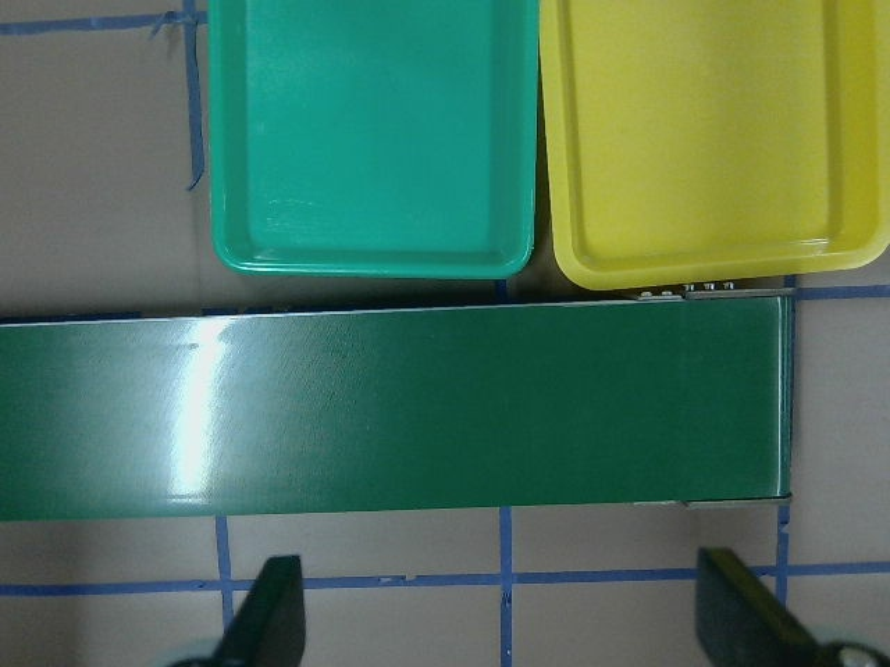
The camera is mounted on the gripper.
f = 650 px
camera-to-long dark-green conveyor belt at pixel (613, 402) distance (inches):
18.6
the long dark-green conveyor belt sideways correction (inches; positive means right):
4.3
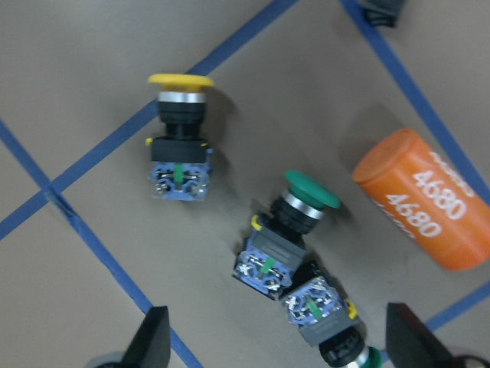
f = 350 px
camera-to-yellow mushroom-capped push button at pixel (171, 82) distance (inches):
8.1
the yellow mushroom-capped push button at pixel (171, 82) sideways correction (inches; count right as positive):
-2.2
